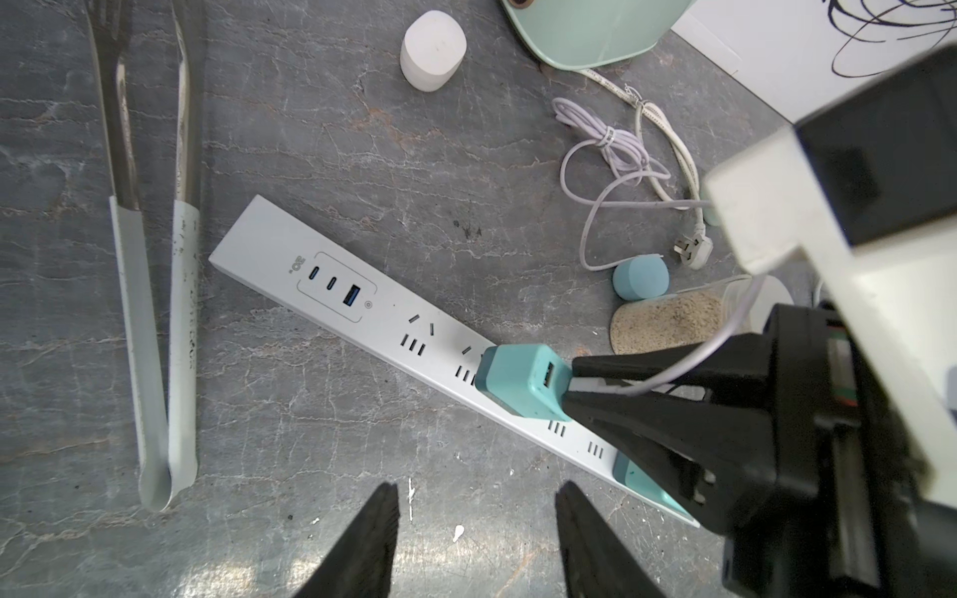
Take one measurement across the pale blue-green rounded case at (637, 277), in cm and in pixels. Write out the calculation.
True span ≈ 6.2 cm
Opposite edges: (612, 282), (669, 273)
Span in pixels = √((669 - 612)² + (282 - 273)²) = 58 px
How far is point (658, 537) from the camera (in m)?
0.324
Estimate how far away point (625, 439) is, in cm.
15.2
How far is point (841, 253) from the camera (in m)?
0.078
